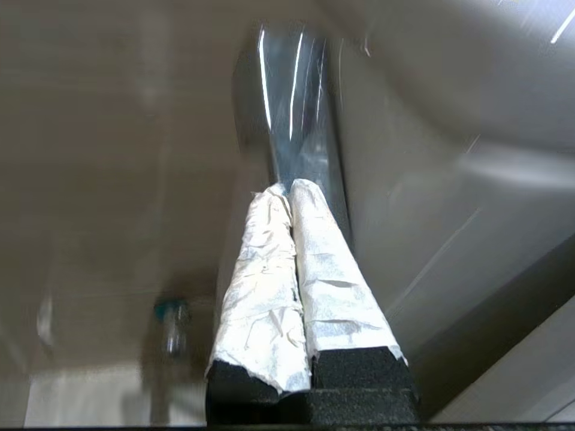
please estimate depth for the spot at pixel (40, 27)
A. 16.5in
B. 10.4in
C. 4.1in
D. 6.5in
B.
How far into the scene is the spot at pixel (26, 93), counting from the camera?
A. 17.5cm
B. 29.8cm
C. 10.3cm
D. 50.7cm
B.
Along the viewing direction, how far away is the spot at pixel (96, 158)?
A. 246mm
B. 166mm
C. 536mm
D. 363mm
D.
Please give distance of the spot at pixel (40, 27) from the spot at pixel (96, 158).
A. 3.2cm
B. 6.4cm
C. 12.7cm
C.
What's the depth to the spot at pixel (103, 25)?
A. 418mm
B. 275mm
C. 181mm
B.
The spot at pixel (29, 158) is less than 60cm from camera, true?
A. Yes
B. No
A.
